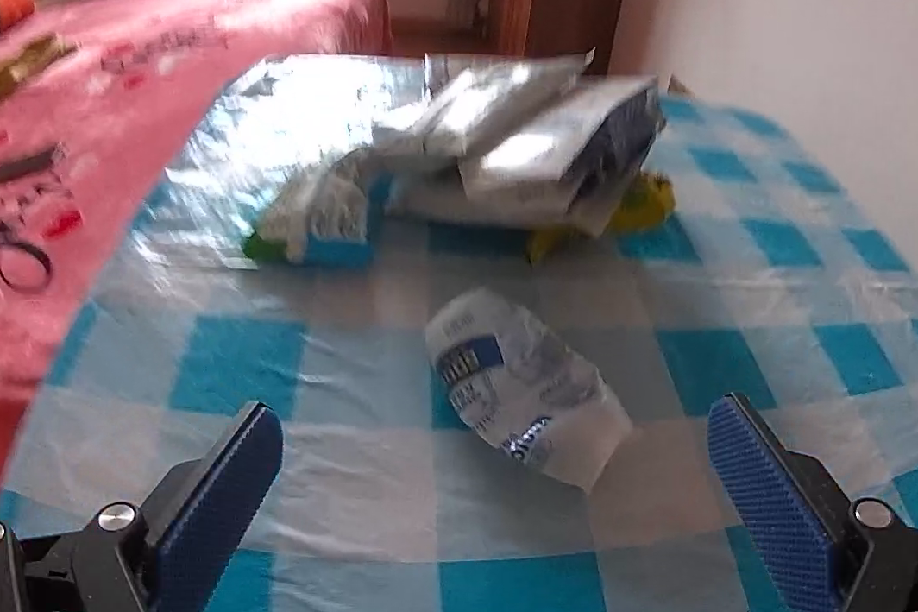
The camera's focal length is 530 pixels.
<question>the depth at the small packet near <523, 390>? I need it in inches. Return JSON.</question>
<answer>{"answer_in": 7.9}</answer>
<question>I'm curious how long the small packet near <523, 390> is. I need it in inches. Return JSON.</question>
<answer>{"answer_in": 3.4}</answer>
